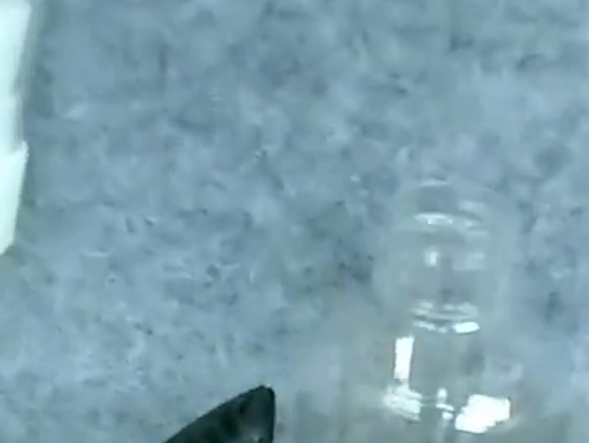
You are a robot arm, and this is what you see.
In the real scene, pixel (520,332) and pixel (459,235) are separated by 2.1 cm, point to point.
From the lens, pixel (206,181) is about 11.9 cm away.
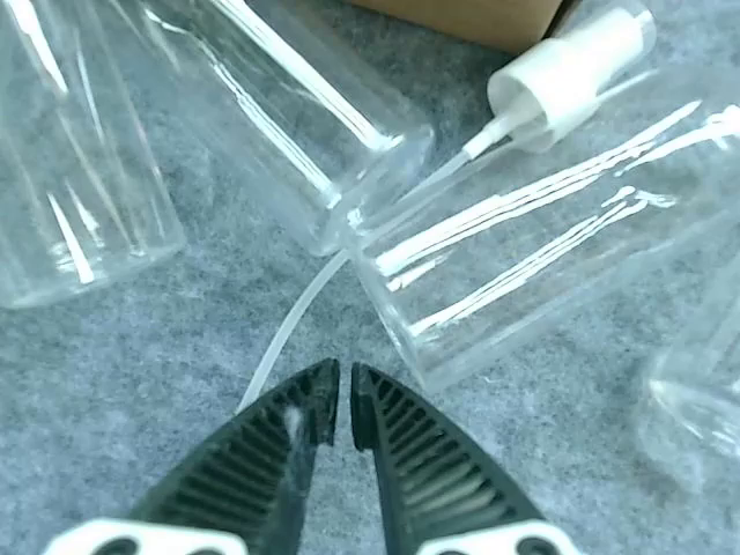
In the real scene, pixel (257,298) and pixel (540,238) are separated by 7.7 cm, point to point.
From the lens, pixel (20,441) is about 13.0 cm away.
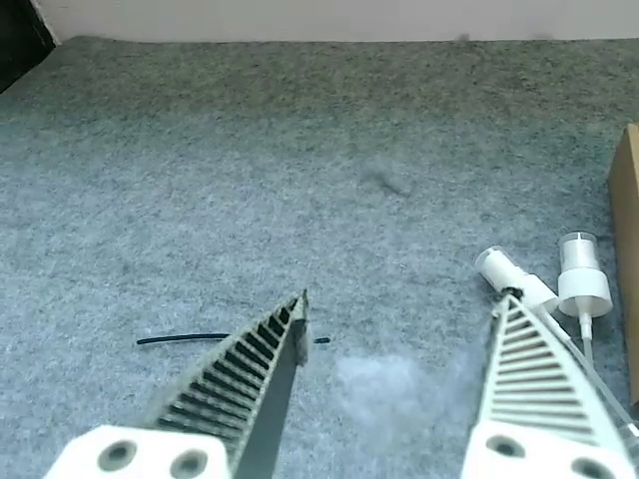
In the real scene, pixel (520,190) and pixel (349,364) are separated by 15.6 cm, point to point.
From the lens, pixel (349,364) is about 23.0 cm away.
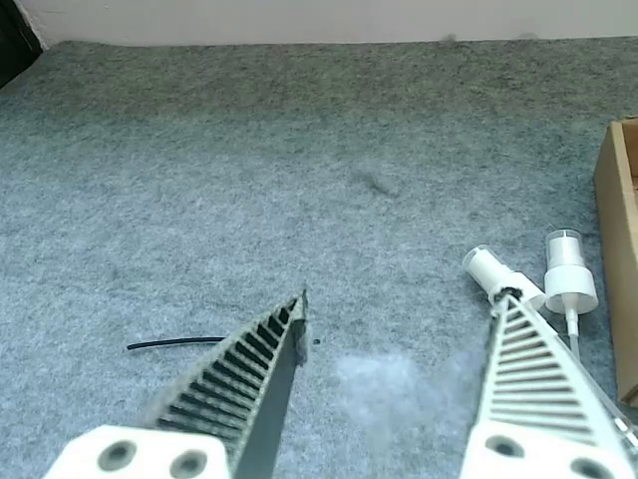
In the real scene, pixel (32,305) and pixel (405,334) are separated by 23.2 cm, point to point.
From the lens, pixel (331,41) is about 42.9 cm away.
